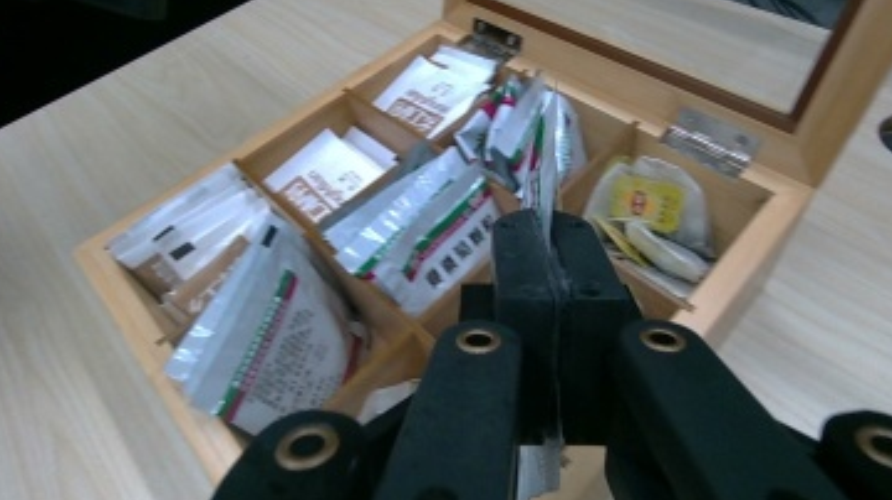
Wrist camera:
> Suppose the image were accidentally flipped horizontally. Would the lid then show up to the left or right of the thin white tea packet at (328,172)?
Left.
> If a grasp were aimed at the exact centre of this view, on which side of the gripper would the lid be, left or right?
Right.
> If the photo were flipped upside down, which of the thin white tea packet at (328,172) or the lid would end up nearer the top edge?
The thin white tea packet.
> Looking from the bottom of the picture upward, is the lid seen earlier than the thin white tea packet at (328,172)?
No.
